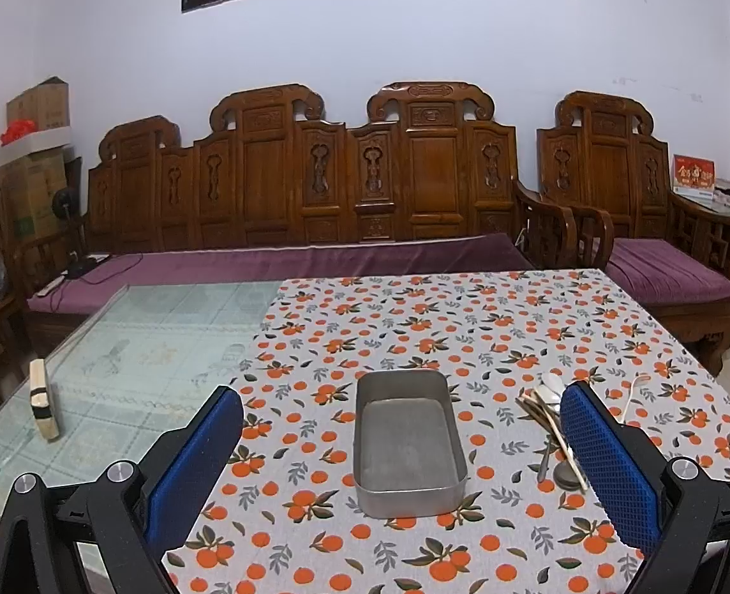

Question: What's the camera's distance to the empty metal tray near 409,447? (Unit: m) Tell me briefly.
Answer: Estimated at 0.48 m.

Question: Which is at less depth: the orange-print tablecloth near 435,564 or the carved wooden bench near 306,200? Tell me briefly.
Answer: The orange-print tablecloth.

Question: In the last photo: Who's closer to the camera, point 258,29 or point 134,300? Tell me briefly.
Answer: Looks like point 134,300.

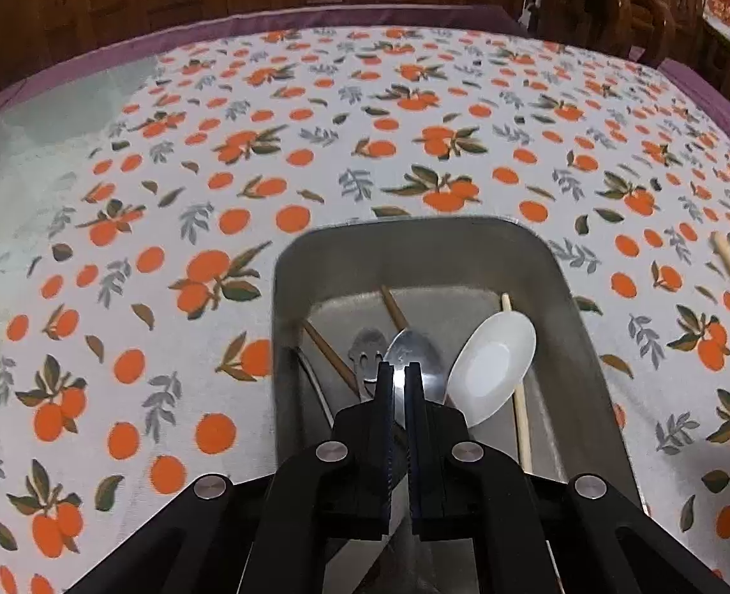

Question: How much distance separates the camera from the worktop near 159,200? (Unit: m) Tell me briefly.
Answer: 0.26 m, roughly.

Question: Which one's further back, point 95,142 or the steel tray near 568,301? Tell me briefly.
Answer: Farther: point 95,142

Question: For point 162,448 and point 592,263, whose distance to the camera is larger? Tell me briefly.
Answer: point 592,263

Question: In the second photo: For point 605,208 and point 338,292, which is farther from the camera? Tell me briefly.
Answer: point 605,208

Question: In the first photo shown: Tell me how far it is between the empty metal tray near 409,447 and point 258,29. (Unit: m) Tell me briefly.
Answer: Somewhere around 1.70 m.

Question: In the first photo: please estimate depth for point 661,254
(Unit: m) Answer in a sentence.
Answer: The camera is 1.22 m from point 661,254.

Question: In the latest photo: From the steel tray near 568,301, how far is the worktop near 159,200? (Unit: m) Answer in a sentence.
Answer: That's roughly 0.27 m.

